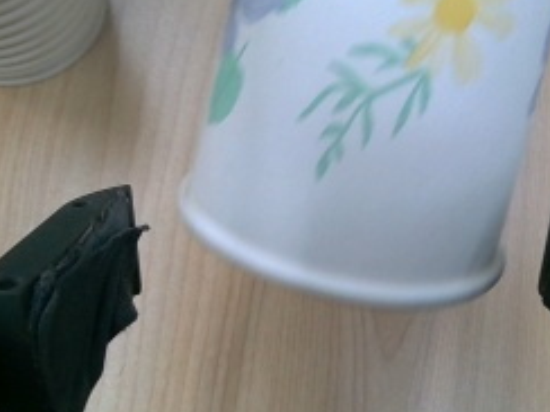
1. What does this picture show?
A white cup-like container with painted flowers and leaves is near a light wood-grain surface, with dark gripper fingers at the sides and part of a ribbed pale object in the top left corner.
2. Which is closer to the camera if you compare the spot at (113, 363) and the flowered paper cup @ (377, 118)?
flowered paper cup @ (377, 118)
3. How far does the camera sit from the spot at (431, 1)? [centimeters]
6.9
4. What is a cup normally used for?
It is normally used for holding drinks.
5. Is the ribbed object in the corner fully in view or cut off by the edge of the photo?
Cut off by the edge
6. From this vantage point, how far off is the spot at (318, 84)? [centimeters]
7.4
